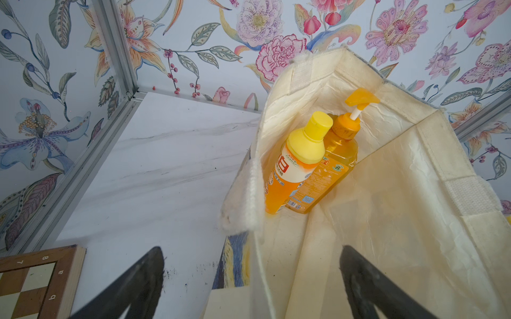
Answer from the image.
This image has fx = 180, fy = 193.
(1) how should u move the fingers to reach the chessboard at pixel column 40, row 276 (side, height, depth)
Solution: Left: 274 millimeters, down: 146 millimeters, forward: 77 millimeters.
